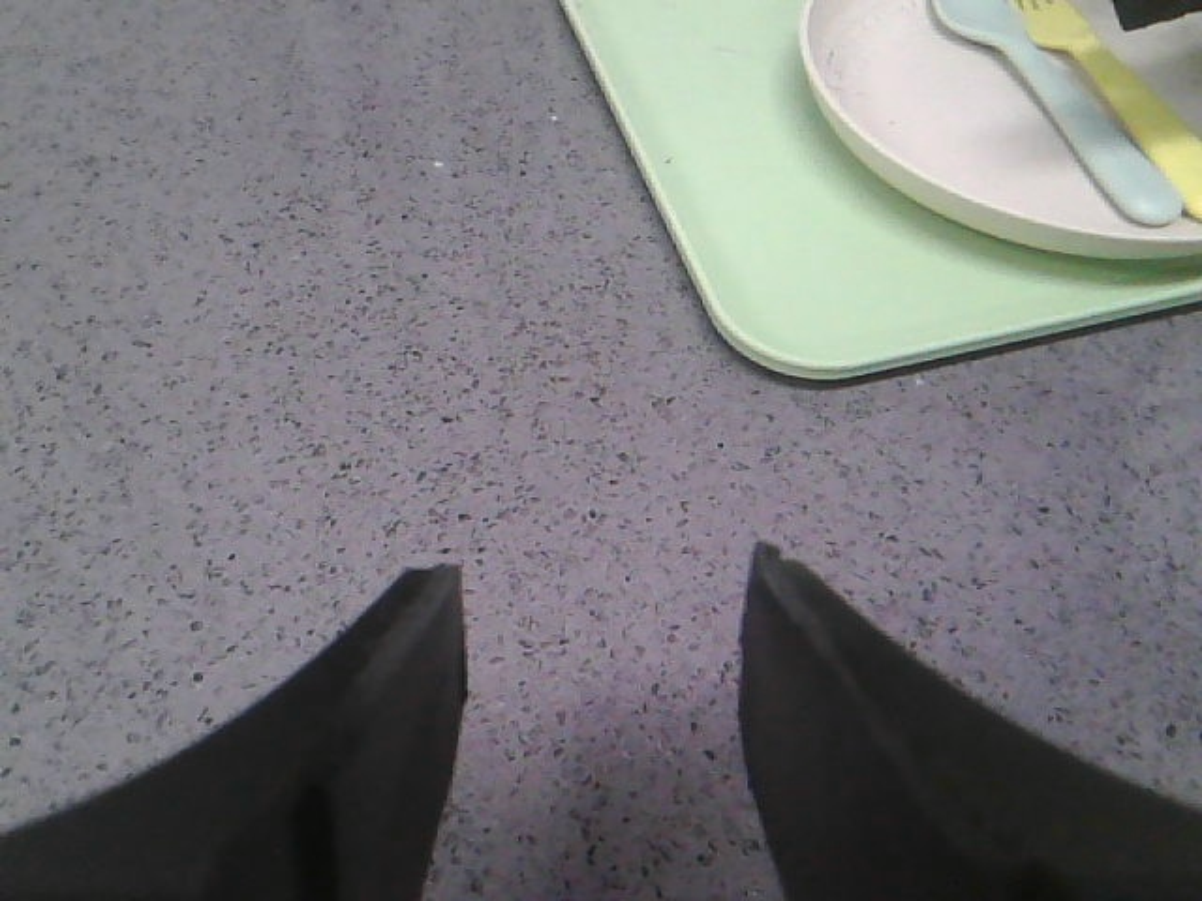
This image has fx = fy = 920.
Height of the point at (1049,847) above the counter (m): 0.155
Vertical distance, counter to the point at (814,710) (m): 0.130
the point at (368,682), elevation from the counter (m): 0.136
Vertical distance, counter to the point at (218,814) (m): 0.149
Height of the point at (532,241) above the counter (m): 0.000
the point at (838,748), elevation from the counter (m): 0.134
